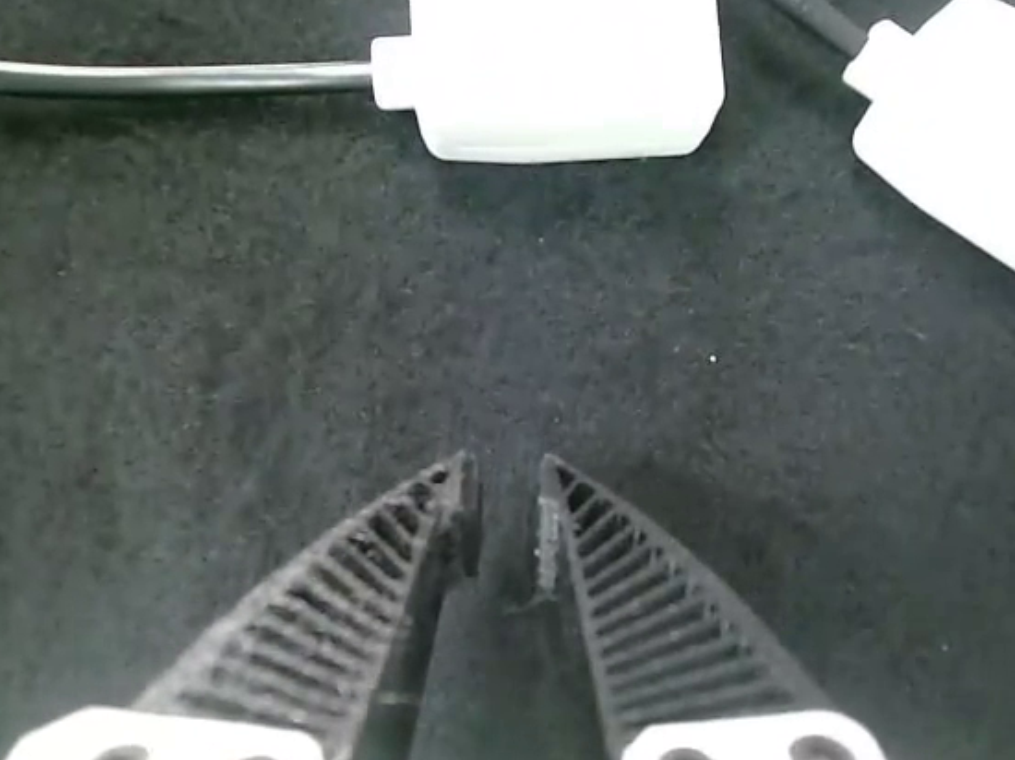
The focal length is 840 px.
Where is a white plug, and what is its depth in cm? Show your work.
Pixel: (552, 54)
Edges: (370, 55), (719, 36)
Span in the image = sqrt((719 - 370)^2 + (55 - 36)^2) = 350 px
Physical span: about 5.7 cm
Depth = focal length * physical span / span in the image = 840 * 5.7 / 350 = 13.7 cm
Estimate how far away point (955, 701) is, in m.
0.135
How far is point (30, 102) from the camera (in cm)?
14.6
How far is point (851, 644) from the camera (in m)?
0.136
